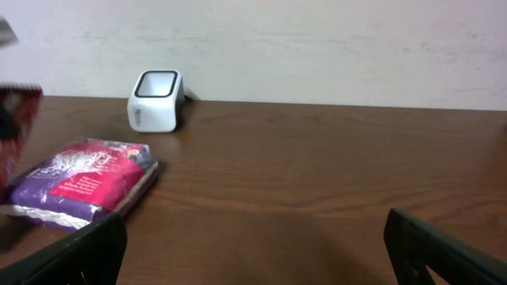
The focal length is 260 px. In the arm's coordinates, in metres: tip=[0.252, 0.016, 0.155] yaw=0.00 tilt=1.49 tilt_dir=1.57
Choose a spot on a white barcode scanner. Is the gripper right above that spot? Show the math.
White barcode scanner: pixel (157, 97)
Going straight down, the gripper lands: below the image
Gap right in the image ≈ -0.170 m
Gap up in the image ≈ 0.374 m
Image right, in the arm's axes = (cos(yaw), sin(yaw)) = (cos(0.00), sin(0.00)) = (1.000, 0.000)
Image up, in the arm's axes = (-sin(yaw), cos(yaw)) = (0.000, 1.000)
Move = gap right * image right + gap up * image up = -0.170 * (1.000, 0.000) + 0.374 * (0.000, 1.000) = (-0.170, 0.374) m
Goal = tip + move = (0.252, 0.016) + (-0.170, 0.374) = (0.082, 0.390) m
Distance to move = sqrt((-0.170)^2 + 0.374^2) = 0.411 m
Lined up (within 0.02 m)? 0.411 >= 0.02, so no
